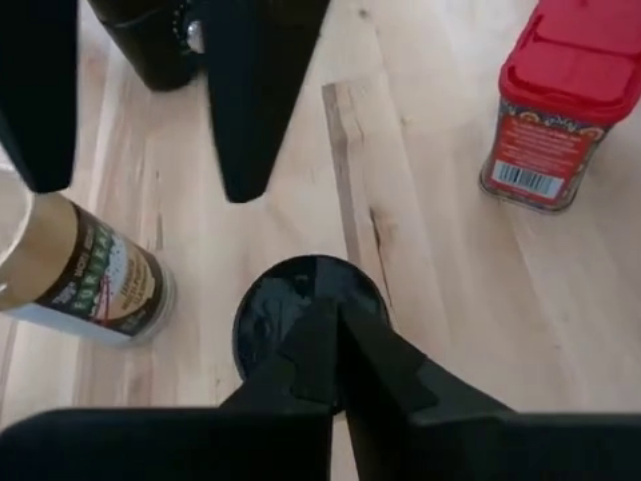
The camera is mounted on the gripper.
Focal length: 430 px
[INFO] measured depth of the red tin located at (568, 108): 16.5 centimeters
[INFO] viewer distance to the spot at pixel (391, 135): 26.9 centimeters
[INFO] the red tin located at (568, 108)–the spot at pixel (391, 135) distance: 11.6 centimeters
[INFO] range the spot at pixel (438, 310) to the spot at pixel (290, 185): 11.6 centimeters
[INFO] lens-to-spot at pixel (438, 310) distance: 22.1 centimeters
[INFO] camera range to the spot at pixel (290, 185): 26.9 centimeters
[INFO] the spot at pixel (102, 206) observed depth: 29.6 centimeters
